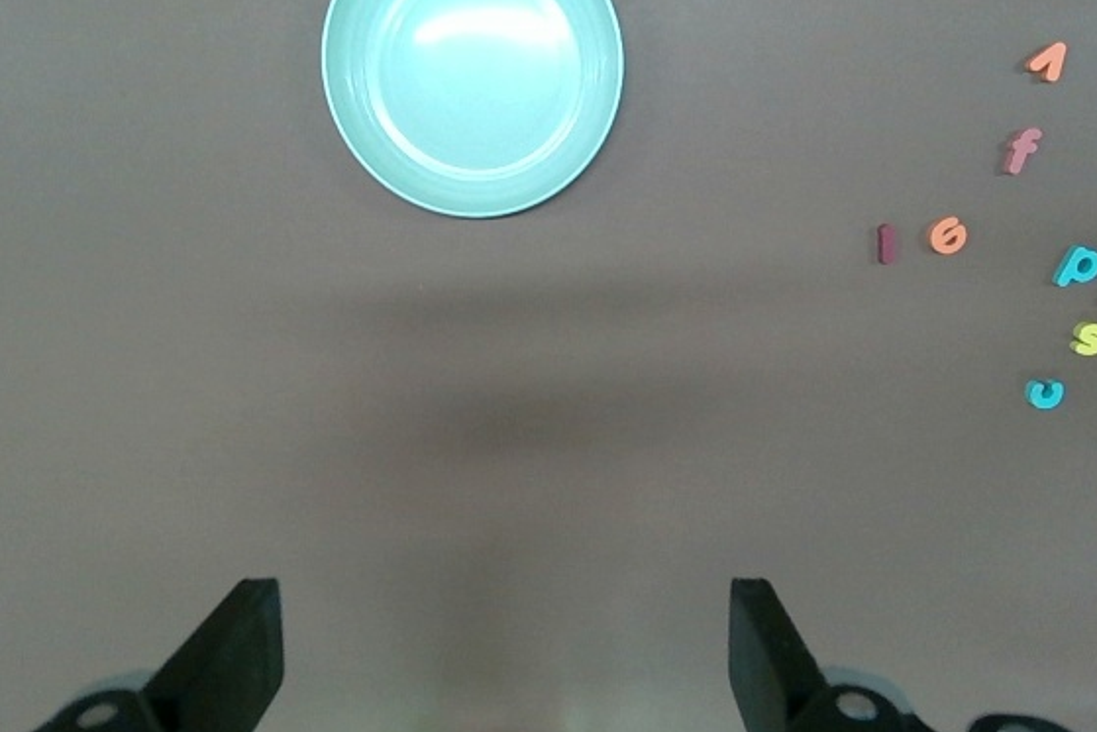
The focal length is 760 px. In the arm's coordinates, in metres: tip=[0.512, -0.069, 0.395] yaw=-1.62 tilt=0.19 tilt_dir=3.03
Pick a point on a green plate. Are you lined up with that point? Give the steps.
Green plate: pixel (471, 57)
Spot straight below the gripper: (546, 242)
Gap right in the picture ≈ -0.047 m
Gap up in the picture ≈ 0.128 m
Picture right, in the arm's axes = (cos(yaw), sin(yaw)) = (cos(-1.62), sin(-1.62)) = (-0.049, -0.999)
Picture up, in the arm's axes = (-sin(yaw), cos(yaw)) = (0.999, -0.049)
Move = gap right × picture right + gap up × picture up = -0.047 × (-0.049, -0.999) + 0.128 × (0.999, -0.049) = (0.130, 0.041) m
New position = tip + move = (0.512, -0.069) + (0.130, 0.041) = (0.642, -0.028) m
Distance to move = √(0.130² + 0.041²) = 0.136 m
Lined up (within 0.02 m)? 0.136 ≥ 0.02, so no
